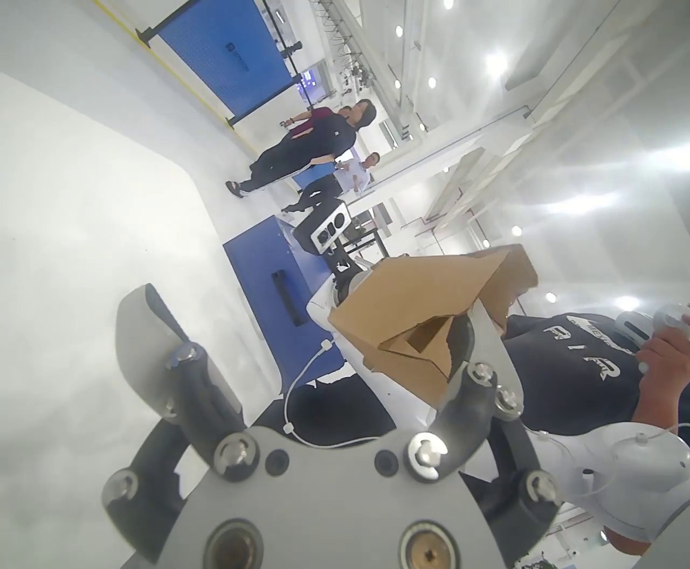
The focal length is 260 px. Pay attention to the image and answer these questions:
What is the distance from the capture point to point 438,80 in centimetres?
507.4

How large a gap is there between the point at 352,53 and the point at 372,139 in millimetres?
1801

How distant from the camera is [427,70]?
16.231ft

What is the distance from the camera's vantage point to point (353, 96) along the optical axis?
238.10 inches

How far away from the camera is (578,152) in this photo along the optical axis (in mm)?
4141

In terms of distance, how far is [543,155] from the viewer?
4757 mm

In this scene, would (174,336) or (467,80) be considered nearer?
(174,336)

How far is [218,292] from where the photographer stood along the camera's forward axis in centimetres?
53.8

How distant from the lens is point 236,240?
642 mm

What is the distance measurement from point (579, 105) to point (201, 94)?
5696mm

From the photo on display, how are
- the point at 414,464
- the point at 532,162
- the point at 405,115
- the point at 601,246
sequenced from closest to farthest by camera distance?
the point at 414,464 < the point at 601,246 < the point at 532,162 < the point at 405,115

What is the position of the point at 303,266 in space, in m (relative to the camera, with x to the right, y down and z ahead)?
(-0.084, -0.047, 0.691)

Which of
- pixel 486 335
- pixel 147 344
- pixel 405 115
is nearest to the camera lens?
pixel 147 344

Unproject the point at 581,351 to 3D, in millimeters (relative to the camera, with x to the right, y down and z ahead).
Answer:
(575, 156, 569)

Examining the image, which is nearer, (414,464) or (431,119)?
(414,464)

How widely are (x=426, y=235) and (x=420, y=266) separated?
781.2 cm

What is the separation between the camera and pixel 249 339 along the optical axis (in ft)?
1.850

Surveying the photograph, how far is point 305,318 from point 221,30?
3.318 meters

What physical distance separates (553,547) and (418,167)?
805.6 centimetres

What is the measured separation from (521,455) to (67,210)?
0.489 m

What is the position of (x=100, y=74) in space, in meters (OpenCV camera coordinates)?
(-1.545, -1.379, 1.517)

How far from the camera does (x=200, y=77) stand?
2.727m

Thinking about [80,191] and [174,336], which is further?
[80,191]
